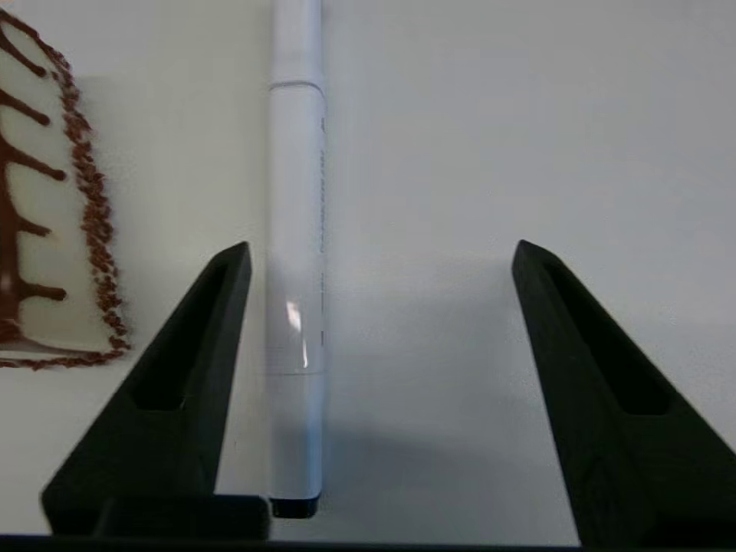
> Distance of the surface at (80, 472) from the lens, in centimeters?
7.1 cm
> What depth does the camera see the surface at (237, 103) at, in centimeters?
17.2 cm
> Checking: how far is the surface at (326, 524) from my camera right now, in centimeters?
14.0 cm
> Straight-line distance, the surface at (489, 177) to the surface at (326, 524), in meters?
0.117 m
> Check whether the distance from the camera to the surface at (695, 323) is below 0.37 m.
Yep
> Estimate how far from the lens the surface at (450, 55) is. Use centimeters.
17.5 cm
